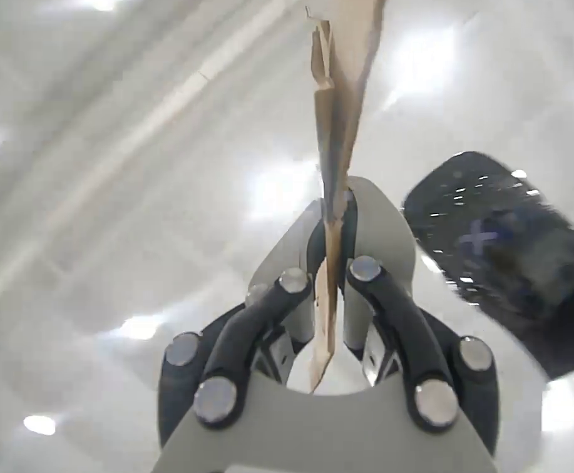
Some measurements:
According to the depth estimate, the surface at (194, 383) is three inches from the camera.
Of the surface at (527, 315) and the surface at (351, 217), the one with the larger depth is the surface at (527, 315).
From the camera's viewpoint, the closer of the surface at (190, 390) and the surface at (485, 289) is the surface at (190, 390).
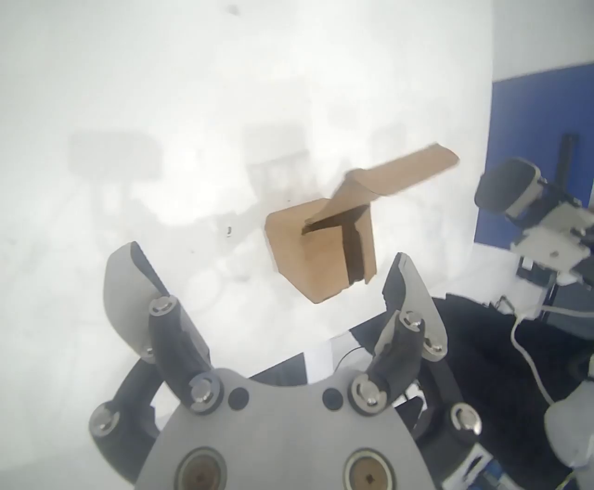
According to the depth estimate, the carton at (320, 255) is eight inches from the camera.
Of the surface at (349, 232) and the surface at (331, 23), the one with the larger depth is the surface at (331, 23).
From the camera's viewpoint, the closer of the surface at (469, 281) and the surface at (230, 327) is the surface at (230, 327).
